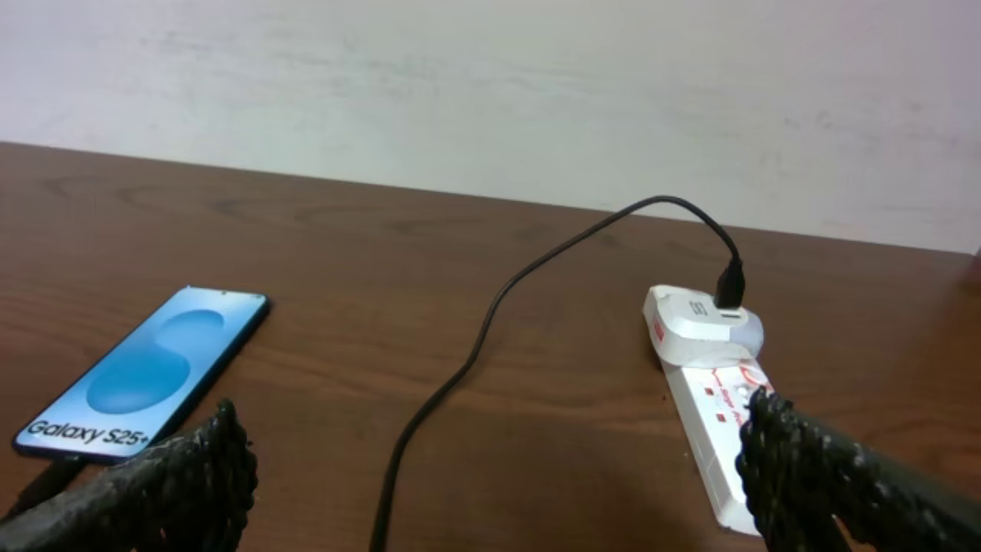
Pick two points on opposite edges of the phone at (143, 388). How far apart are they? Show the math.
Actual size ≈ 15.3 cm
Opposite edges: (69, 454), (251, 293)
Size in pixels = √((251 - 69)² + (454 - 293)²) = 243 px
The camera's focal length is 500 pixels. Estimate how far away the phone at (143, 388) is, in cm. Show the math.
Distance from the camera = focal length × actual size / size in pixels = 500 × 15.3 / 243 = 31.5 cm
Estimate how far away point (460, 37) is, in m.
0.530
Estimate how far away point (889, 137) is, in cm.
54.1
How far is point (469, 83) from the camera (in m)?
0.554
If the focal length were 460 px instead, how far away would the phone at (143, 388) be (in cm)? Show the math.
Distance from the camera = focal length × actual size / size in pixels = 460 × 15.3 / 243 = 29.0 cm
